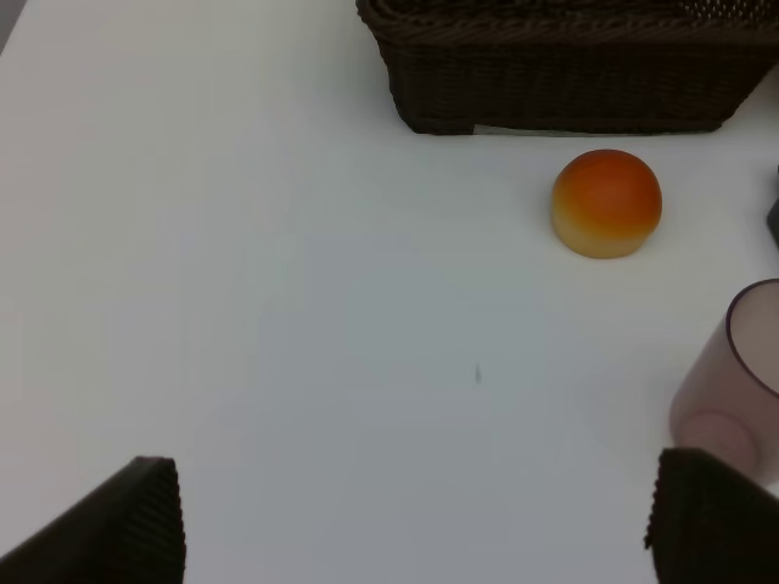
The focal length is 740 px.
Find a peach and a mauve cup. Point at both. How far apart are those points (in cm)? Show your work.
Peach: pixel (607, 202), depth ≈ 44.0 cm
Mauve cup: pixel (737, 371), depth ≈ 30.7 cm
Gap in the image plane ≈ 8.8 cm
Depth gap = 44.0 - 30.7 = 13.3 cm
Straight-line distance = sqrt(gap in the image plane^2 + depth gap^2) = sqrt(8.8^2 + 13.3^2) = 15.9 cm
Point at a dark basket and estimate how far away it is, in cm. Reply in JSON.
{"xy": [572, 85], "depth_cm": 47.6}
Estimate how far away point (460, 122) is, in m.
0.51
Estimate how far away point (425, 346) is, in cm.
42.6
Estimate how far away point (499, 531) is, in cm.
36.4
